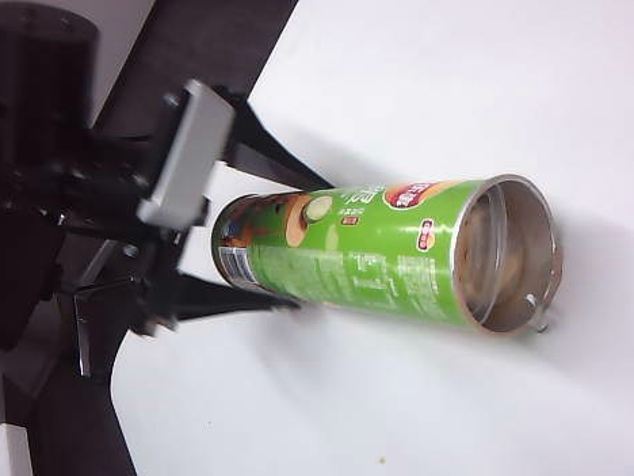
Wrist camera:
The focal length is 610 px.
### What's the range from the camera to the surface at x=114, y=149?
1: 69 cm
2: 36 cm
2

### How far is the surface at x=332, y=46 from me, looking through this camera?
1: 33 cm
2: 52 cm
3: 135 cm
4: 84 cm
2

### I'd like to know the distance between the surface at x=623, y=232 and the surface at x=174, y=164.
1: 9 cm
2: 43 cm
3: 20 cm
3

